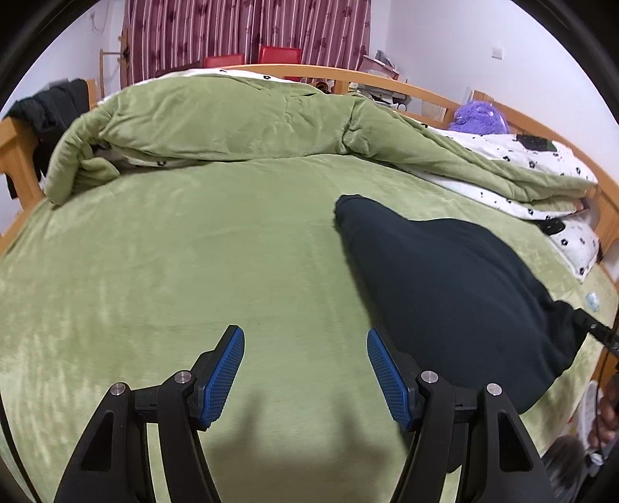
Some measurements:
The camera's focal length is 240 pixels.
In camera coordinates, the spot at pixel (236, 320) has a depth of 23 centimeters.
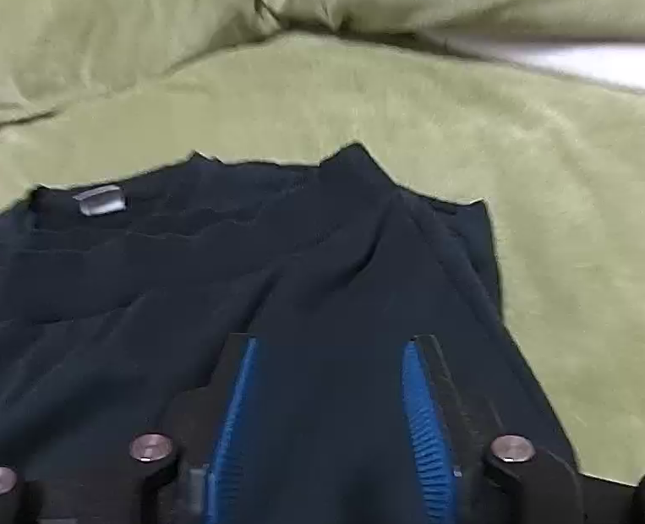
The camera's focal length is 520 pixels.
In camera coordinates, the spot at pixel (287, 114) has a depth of 42 centimeters.
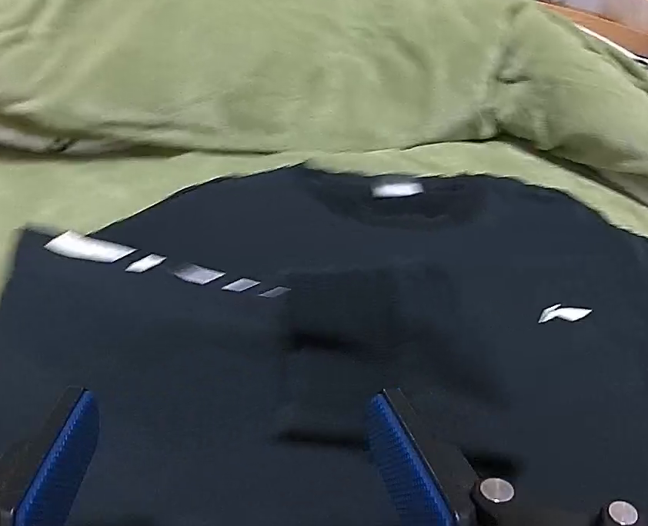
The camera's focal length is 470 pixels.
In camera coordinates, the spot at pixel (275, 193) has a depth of 39 centimeters.
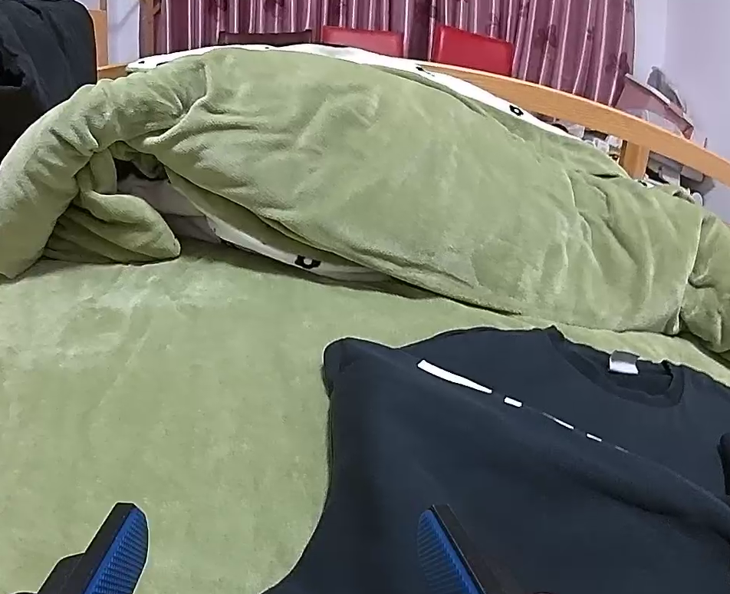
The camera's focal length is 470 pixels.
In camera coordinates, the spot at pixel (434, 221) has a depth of 50 centimeters.
